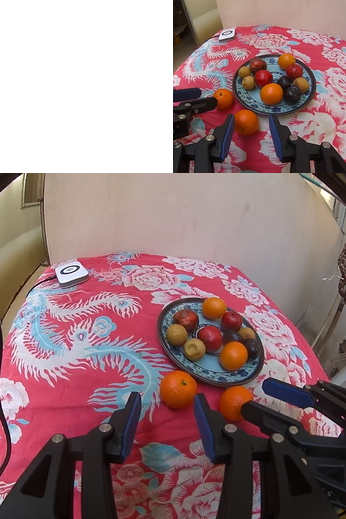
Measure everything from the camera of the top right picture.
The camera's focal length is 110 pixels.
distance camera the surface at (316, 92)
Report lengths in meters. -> That's 0.183 meters.
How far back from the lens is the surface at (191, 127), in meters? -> Approximately 0.155 meters.
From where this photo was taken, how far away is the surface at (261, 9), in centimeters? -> I'd say 36.6 centimeters.
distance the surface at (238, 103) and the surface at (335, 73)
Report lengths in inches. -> I'd say 8.5 inches.
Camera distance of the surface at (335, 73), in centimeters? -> The surface at (335, 73) sits about 21.3 centimeters away.
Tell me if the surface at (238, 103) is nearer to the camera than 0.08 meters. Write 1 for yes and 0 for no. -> 0
